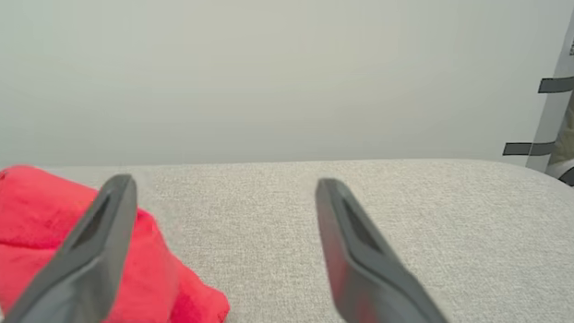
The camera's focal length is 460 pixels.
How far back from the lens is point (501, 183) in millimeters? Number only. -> 465
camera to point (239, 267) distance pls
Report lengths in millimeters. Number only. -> 315
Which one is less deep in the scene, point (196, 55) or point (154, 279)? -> point (154, 279)
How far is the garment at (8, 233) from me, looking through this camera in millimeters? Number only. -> 173
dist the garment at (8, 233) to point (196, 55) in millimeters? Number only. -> 468
